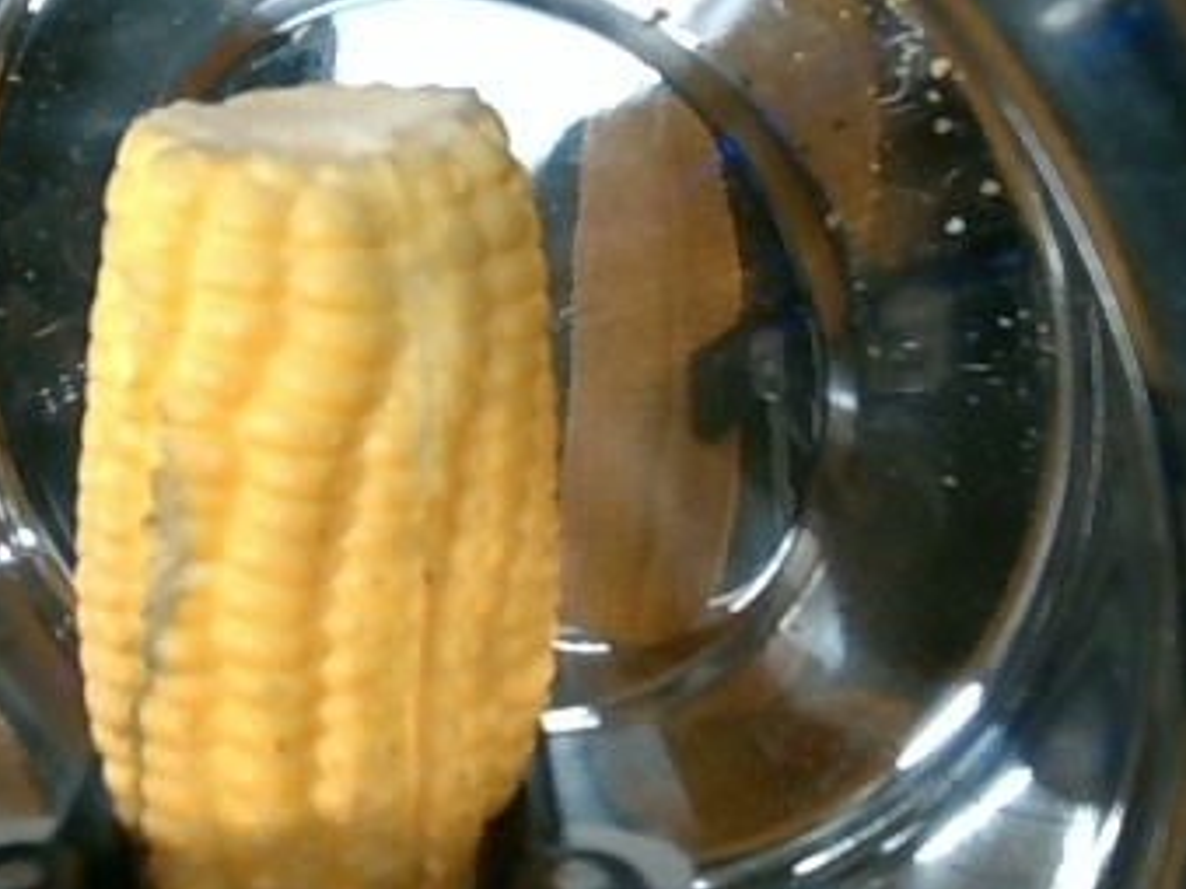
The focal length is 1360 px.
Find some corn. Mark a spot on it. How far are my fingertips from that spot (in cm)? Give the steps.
Where the fingertips would meet: at (339, 775), depth: about 16.4 cm
Corn: at (323, 432), depth: about 11.5 cm
Ahead = object depth - fingertip depth = 11.5 - 16.4 = -4.9 cm
Right of the fingertips: about 0.2 cm
Down from the fingertips: about -4.7 cm
Distance = sqrt(ahead^2 + right^2 + down^2) = sqrt((-4.9)^2 + 0.2^2 + (-4.7)^2) = 6.8 cm
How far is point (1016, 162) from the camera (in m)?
0.12
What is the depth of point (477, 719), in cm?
12.7
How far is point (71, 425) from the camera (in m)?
0.25
